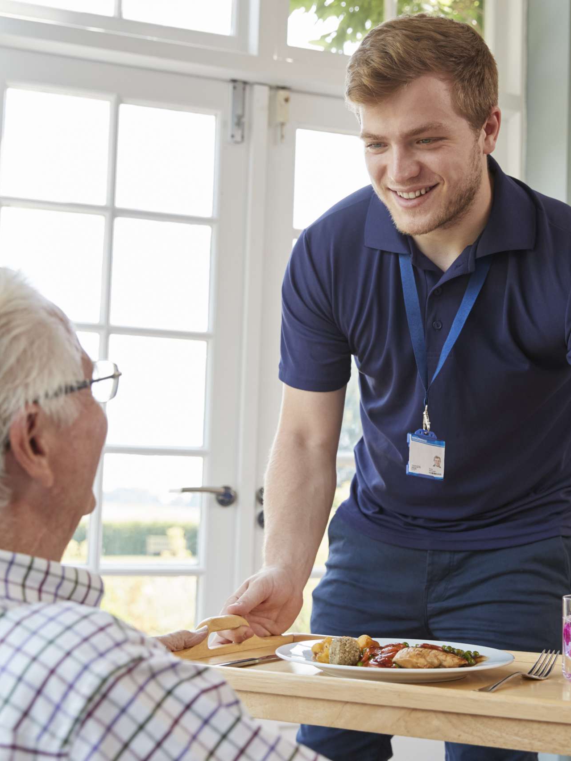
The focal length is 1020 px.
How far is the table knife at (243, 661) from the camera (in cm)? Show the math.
Opposite edges: (216, 665), (276, 654)
Actual size parallel to the image plane ≈ 7.6 cm
Size in pixels = √((276 − 216)² + (665 − 654)²) = 61 px
Distance = focal length × actual size / size in pixels = 1020 × 7.6 / 61 = 127.1 cm
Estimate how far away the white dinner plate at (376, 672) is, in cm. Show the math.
Opposite edges: (277, 656), (514, 657)
Actual size parallel to the image plane ≈ 27.1 cm
Size in pixels = √((514 − 277)² + (657 − 656)²) = 237 px
Distance = focal length × actual size / size in pixels = 1020 × 27.1 / 237 = 116.6 cm
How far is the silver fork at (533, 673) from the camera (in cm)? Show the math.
Opposite edges: (484, 691), (555, 650)
Actual size parallel to the image plane ≈ 10.0 cm
Size in pixels = √((555 − 484)² + (691 − 650)²) = 82 px
Distance = focal length × actual size / size in pixels = 1020 × 10.0 / 82 = 124.4 cm
